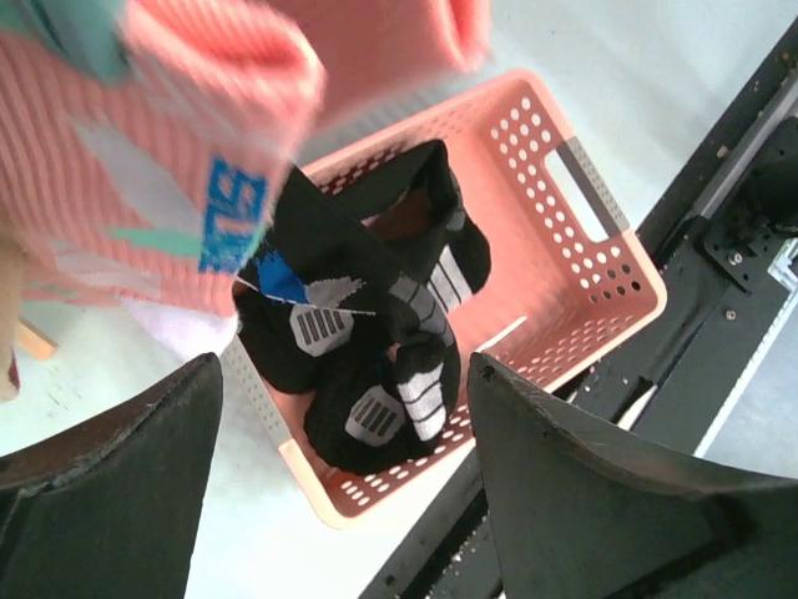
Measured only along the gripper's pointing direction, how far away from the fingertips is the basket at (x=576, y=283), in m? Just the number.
0.218
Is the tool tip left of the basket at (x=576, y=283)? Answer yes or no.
yes
